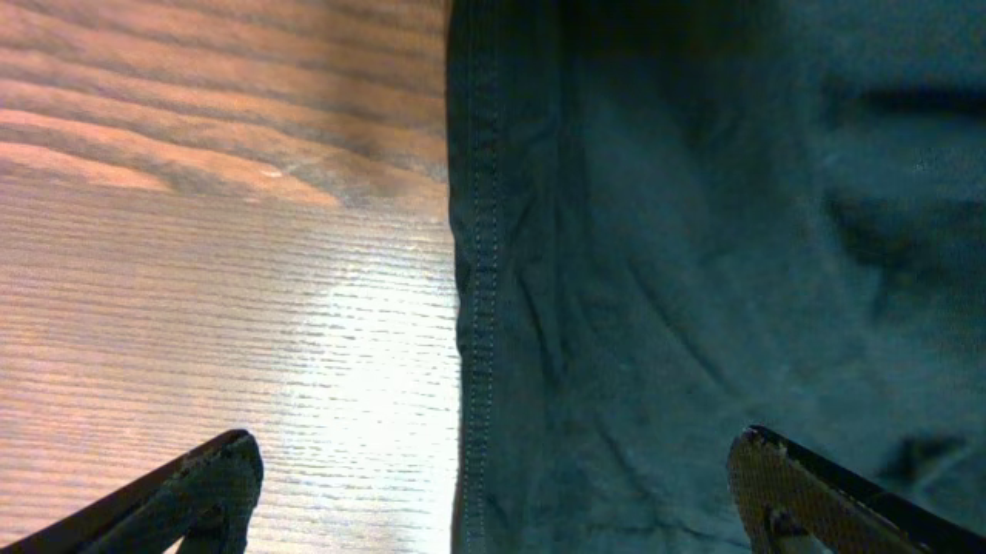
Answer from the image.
how far to the black cloth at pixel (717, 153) from gripper tips in each direction
I need it in m. No need to be exact.
Answer:
0.08 m right, 0.03 m up, 0.12 m forward
